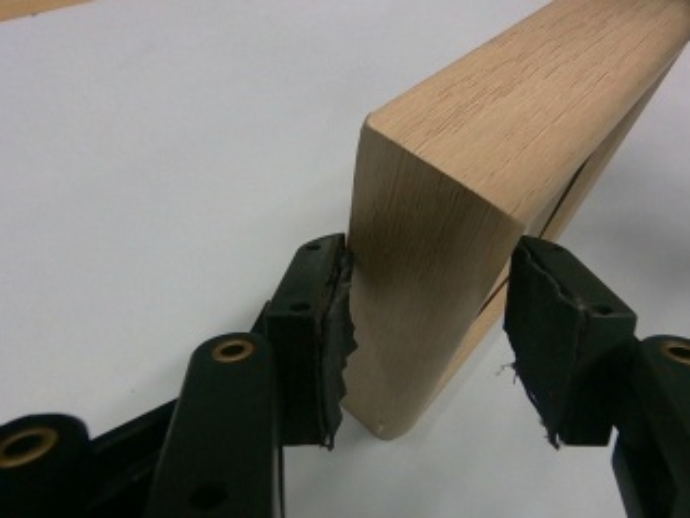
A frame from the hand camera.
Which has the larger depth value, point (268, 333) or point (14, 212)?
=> point (14, 212)
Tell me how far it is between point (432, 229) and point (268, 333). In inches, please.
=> 1.3 inches
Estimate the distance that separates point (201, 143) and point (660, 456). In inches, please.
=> 9.5 inches
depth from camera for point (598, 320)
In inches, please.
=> 2.7 inches
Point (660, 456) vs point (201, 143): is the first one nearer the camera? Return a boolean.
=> true
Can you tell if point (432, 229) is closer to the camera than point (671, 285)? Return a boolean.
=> true
